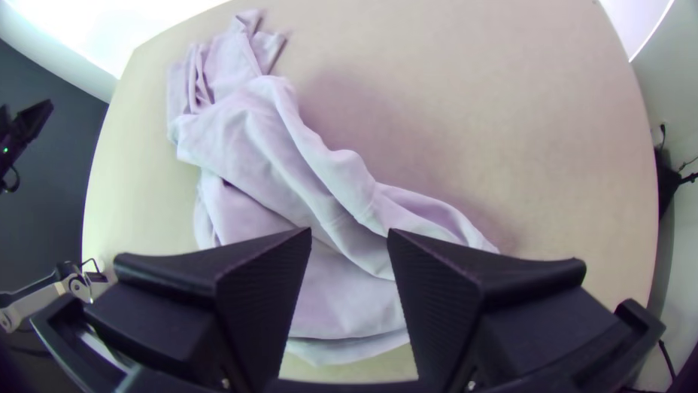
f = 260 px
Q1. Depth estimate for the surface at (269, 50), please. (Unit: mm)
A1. 304

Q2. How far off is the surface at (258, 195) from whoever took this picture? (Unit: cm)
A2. 20

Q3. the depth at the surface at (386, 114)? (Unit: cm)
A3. 25

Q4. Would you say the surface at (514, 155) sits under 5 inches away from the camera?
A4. no

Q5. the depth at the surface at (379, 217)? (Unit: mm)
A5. 176

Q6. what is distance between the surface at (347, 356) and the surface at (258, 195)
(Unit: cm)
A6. 16

